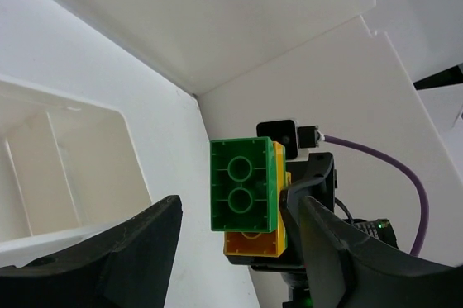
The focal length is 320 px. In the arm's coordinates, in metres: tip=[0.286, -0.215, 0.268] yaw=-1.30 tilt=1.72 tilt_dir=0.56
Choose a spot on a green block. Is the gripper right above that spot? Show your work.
Green block: at (244, 197)
Where the gripper would land: left of the image
Offset right in the image ≈ 0.007 m
Offset up in the image ≈ 0.016 m
Image right, in the arm's axes = (cos(yaw), sin(yaw)) = (cos(-1.30), sin(-1.30)) = (0.267, -0.964)
Image up, in the arm's axes = (-sin(yaw), cos(yaw)) = (0.964, 0.267)
Move = offset right · image right + offset up · image up = 0.007 · (0.267, -0.964) + 0.016 · (0.964, 0.267) = (0.017, -0.002) m
Target = tip + move = (0.286, -0.215) + (0.017, -0.002) = (0.303, -0.217) m
Length of the move = √(0.017² + (-0.002)²) = 0.017 m
Lined up (within 0.02 m)? 0.017 < 0.02, so yes
